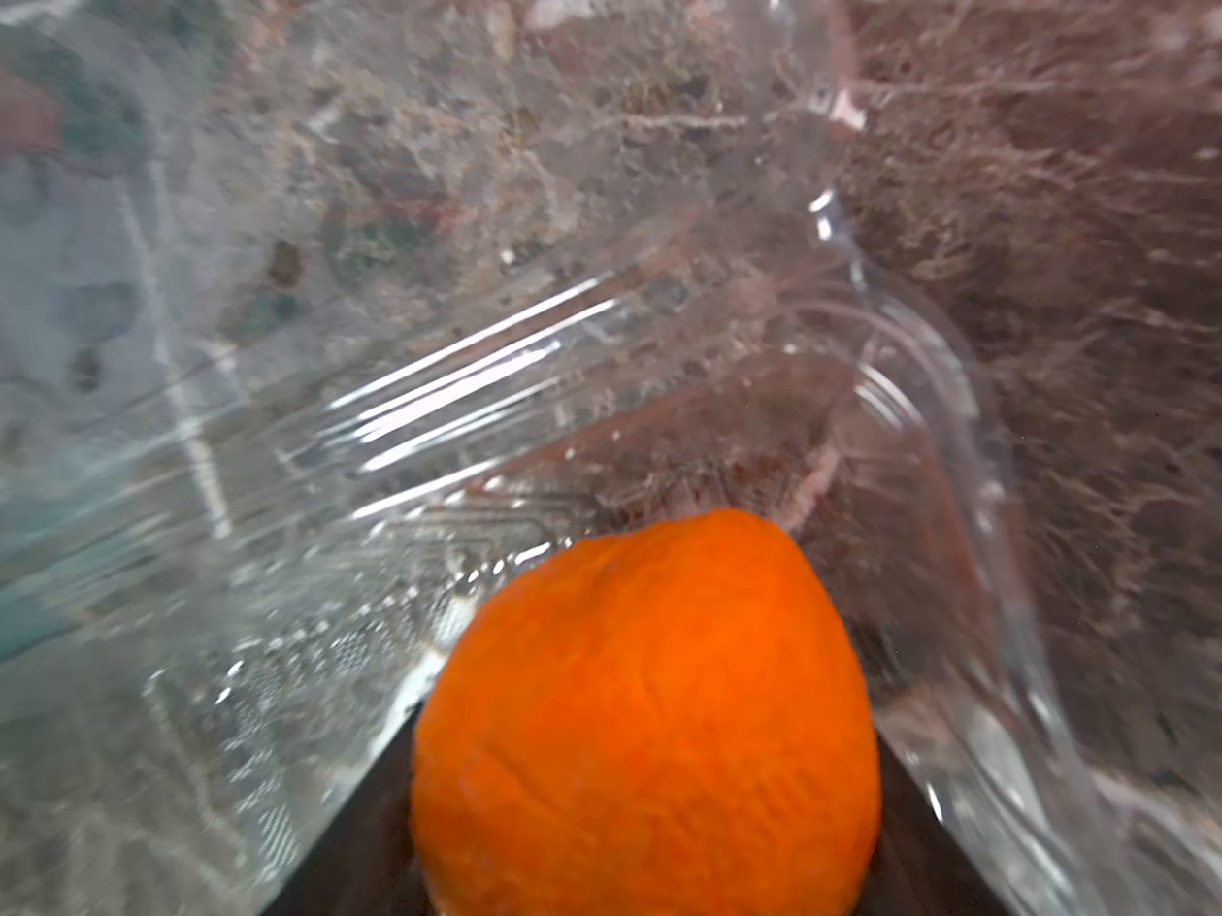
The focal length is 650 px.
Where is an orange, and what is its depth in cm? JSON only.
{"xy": [650, 772], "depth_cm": 6.2}
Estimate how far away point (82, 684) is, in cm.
15.5
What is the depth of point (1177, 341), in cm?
11.1
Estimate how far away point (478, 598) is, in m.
0.135
